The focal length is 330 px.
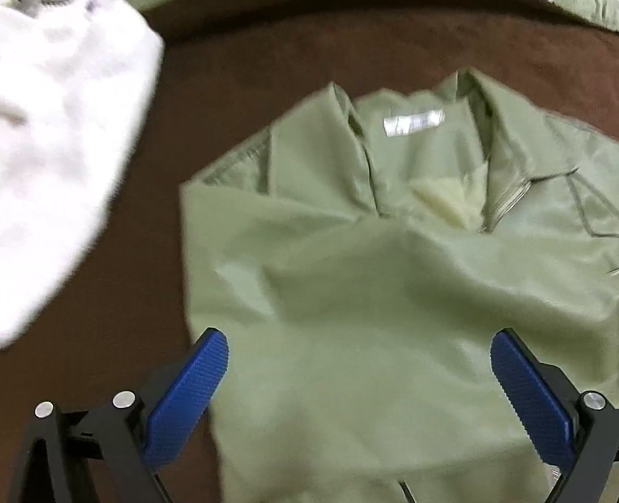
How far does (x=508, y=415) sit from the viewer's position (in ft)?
0.628

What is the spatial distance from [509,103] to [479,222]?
155mm

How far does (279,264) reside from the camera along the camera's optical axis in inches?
9.94

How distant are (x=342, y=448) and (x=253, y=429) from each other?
61 mm

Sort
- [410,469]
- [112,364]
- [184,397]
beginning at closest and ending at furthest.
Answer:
[184,397] < [410,469] < [112,364]

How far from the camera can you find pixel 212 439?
0.212 meters

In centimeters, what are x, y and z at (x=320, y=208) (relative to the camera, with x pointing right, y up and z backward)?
(0.8, 3.4, -26.1)

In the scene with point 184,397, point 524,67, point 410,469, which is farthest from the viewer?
point 524,67

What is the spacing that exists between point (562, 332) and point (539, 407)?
20.2cm

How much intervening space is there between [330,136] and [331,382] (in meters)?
0.199

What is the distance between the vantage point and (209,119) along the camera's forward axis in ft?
1.088

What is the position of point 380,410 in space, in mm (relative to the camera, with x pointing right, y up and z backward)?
(46, -110, -205)

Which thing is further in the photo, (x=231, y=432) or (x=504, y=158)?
(x=504, y=158)

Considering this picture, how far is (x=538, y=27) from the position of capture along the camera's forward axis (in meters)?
0.407

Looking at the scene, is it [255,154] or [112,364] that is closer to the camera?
[112,364]

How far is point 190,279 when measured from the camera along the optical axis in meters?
0.247

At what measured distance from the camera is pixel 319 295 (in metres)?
0.242

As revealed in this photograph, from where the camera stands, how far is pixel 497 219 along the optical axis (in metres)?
0.257

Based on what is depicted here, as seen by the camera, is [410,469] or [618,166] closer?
[410,469]

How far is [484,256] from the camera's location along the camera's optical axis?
22.4 cm

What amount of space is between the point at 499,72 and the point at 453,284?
1.119ft

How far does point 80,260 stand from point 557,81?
666 millimetres

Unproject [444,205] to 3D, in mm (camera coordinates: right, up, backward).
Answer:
(113, 39, -260)
